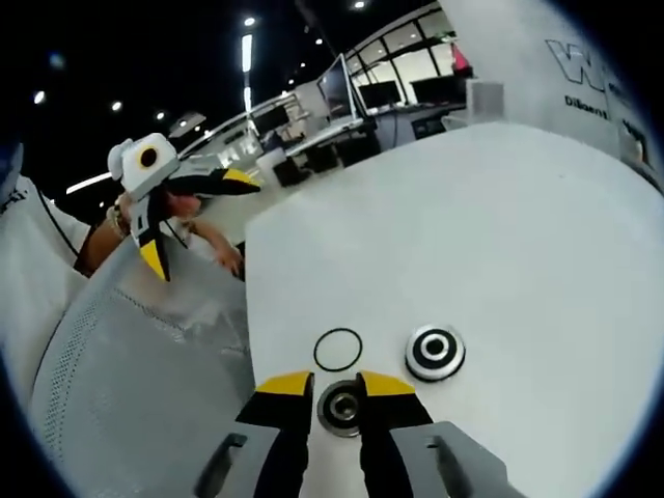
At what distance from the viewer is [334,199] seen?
1.426 ft

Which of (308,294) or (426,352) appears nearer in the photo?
(426,352)

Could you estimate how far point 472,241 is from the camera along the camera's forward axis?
212 mm

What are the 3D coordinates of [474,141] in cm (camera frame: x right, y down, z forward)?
(40.7, -35.5, 47.0)

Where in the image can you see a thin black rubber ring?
(337, 350)

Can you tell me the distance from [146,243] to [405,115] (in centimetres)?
218.6

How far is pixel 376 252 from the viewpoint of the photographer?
0.26 m

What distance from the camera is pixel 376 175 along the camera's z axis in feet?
1.51

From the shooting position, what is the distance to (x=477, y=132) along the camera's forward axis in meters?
0.54

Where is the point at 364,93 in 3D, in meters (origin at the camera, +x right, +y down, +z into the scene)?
(0.354, -2.027, 2.028)

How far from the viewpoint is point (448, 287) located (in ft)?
0.60

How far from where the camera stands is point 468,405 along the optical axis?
104mm

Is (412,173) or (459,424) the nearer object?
(459,424)

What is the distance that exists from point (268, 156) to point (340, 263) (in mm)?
3831

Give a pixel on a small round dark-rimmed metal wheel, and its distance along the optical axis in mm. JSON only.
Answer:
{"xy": [341, 408], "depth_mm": 121}

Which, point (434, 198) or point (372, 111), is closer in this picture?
point (434, 198)

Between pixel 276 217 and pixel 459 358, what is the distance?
1.501 ft

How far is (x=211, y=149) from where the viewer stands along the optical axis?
13.389ft

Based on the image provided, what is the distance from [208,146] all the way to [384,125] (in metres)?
4.36
